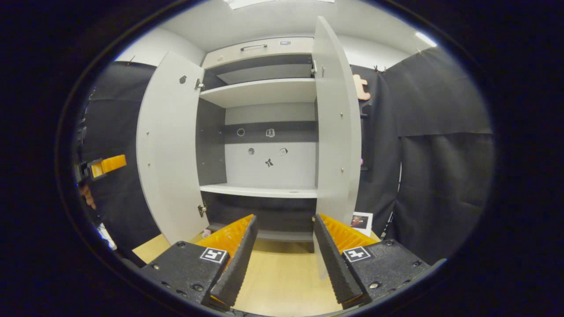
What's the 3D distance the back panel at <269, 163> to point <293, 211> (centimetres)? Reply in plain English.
31.7 centimetres or so.
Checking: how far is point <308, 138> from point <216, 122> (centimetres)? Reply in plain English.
Roughly 48.8 centimetres.
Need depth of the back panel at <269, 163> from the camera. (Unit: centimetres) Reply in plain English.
I'd estimate 75.9 centimetres.
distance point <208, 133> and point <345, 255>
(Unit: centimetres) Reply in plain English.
Estimated: 68.6 centimetres.
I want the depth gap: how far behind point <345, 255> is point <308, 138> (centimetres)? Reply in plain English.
Approximately 65.5 centimetres.
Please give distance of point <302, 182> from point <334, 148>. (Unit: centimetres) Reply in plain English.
Estimated: 51.2 centimetres.
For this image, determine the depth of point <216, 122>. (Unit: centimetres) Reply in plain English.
Roughly 64.2 centimetres from the viewpoint.
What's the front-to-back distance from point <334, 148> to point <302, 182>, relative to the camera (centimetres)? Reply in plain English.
48.7 centimetres.
